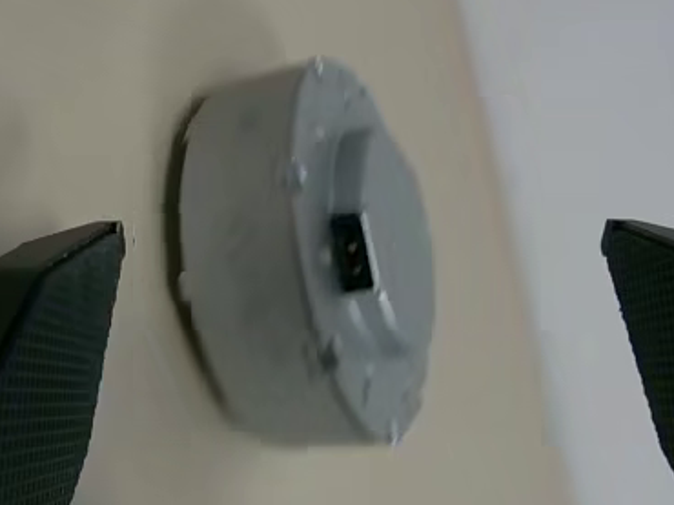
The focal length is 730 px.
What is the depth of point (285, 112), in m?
0.15
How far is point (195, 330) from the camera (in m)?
0.16
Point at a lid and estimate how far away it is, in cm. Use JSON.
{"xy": [308, 276], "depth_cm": 14.1}
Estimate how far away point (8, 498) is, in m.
0.07
